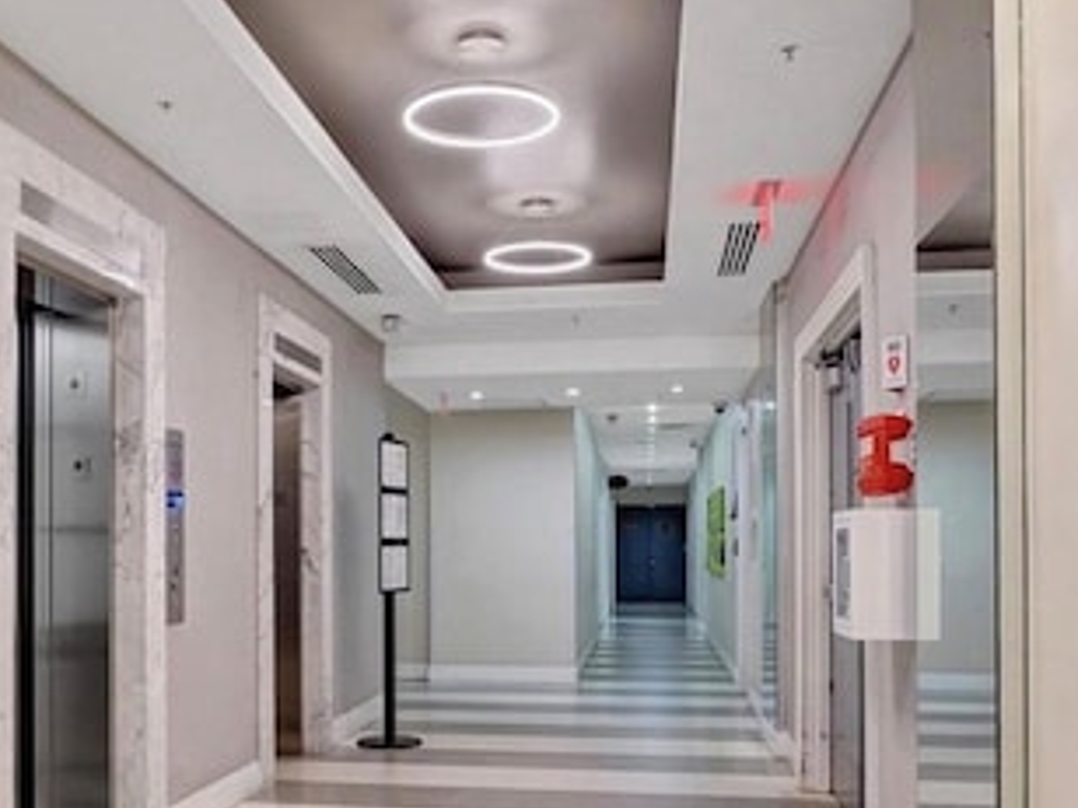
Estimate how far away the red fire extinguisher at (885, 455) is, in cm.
402.3
